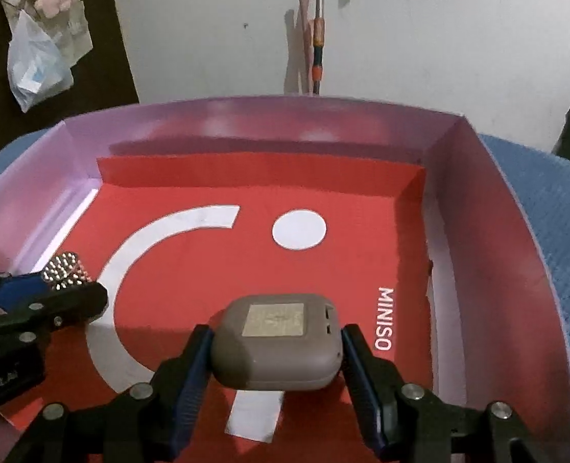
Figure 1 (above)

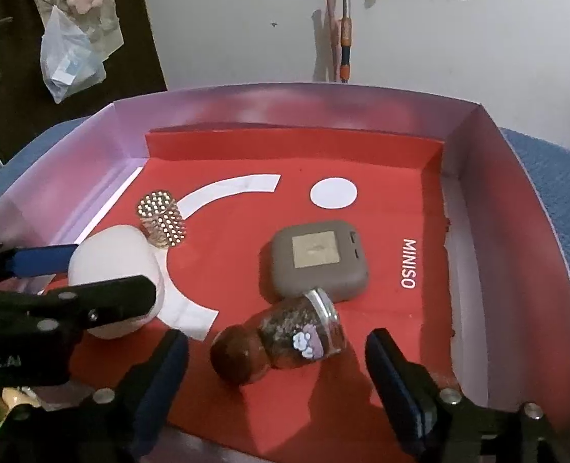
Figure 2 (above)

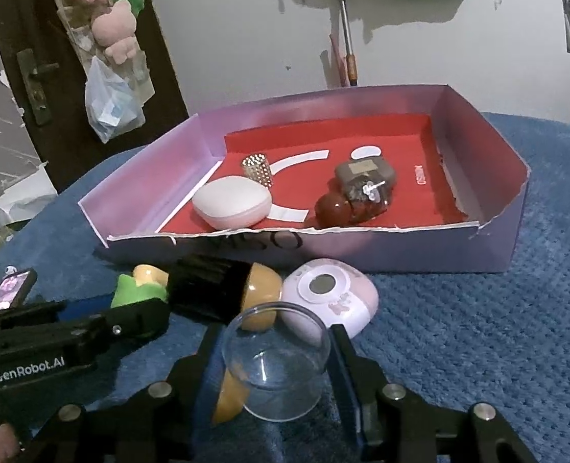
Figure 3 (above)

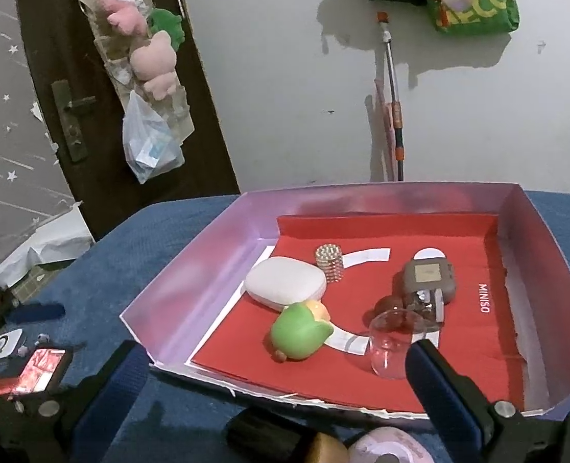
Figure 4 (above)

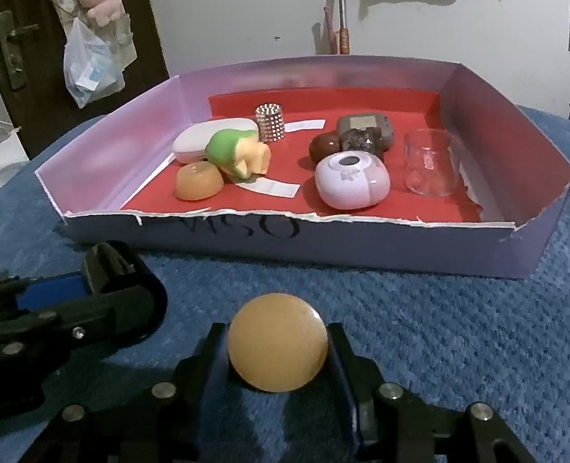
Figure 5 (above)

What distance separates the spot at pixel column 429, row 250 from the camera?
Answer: 5.2 inches.
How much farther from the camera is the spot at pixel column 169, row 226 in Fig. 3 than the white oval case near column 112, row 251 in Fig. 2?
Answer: 4.8 inches.
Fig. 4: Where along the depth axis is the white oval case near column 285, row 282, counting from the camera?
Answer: 11.1 inches.
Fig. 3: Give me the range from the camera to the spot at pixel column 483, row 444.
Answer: 2.0 inches.
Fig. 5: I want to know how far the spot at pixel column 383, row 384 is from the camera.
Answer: 3.2 inches.
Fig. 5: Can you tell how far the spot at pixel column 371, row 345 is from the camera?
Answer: 4.9 inches.
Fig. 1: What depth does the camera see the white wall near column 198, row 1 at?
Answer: 34.3 inches.
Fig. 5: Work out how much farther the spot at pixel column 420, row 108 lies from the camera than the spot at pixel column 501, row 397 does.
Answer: 7.5 inches.
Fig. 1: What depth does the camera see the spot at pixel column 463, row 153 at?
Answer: 6.1 inches.
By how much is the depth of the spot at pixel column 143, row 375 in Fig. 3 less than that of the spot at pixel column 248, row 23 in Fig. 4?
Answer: 36.5 inches.
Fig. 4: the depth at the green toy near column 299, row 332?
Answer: 8.5 inches.
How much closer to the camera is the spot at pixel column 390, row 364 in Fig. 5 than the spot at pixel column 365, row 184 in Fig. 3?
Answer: 4.0 inches.
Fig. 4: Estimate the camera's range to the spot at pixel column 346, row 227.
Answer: 13.7 inches.
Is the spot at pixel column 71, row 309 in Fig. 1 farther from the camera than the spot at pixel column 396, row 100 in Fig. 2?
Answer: No.
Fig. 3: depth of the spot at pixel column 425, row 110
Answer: 12.1 inches.
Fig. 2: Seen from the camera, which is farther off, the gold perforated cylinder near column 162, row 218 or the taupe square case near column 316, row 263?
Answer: The gold perforated cylinder.
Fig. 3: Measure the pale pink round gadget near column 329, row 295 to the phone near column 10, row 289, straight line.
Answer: 14.2 inches.
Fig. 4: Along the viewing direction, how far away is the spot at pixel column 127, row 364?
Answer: 3.3 inches.
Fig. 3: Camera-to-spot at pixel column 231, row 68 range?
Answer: 48.3 inches.
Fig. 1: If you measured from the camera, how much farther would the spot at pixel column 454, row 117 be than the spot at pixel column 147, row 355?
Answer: 0.9 inches.
